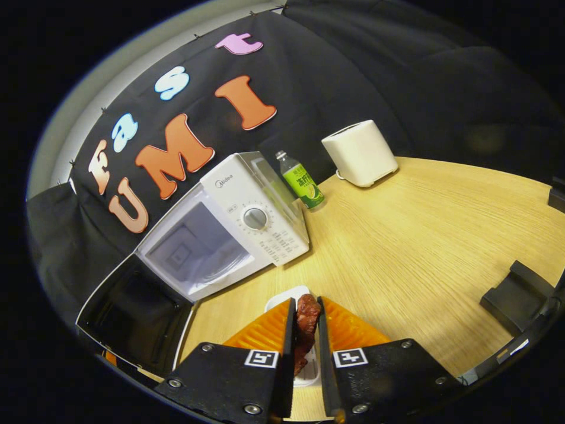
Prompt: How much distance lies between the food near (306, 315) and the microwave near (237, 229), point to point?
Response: About 27.4 cm.

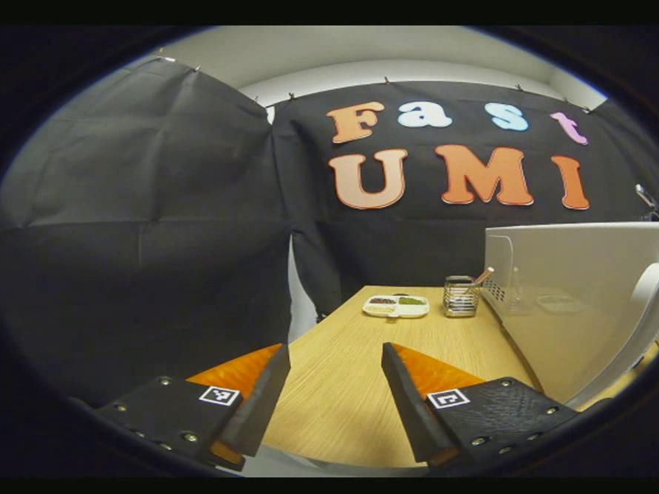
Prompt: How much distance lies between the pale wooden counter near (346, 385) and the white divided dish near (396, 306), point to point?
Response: About 34.6 cm.

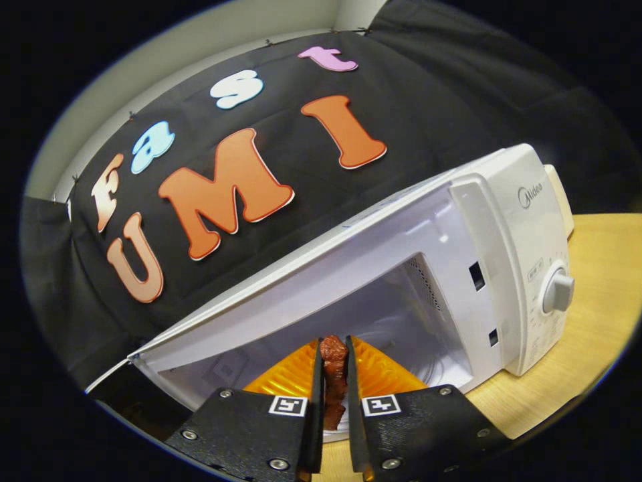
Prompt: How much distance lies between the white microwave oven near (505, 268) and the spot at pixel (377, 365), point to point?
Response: About 10.1 cm.

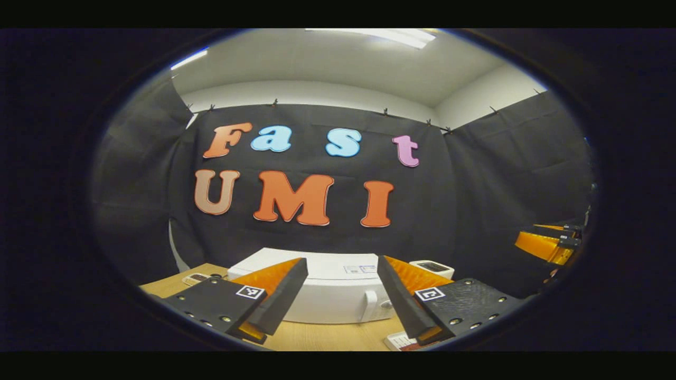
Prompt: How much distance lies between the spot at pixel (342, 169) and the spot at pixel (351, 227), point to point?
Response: About 34.7 cm.

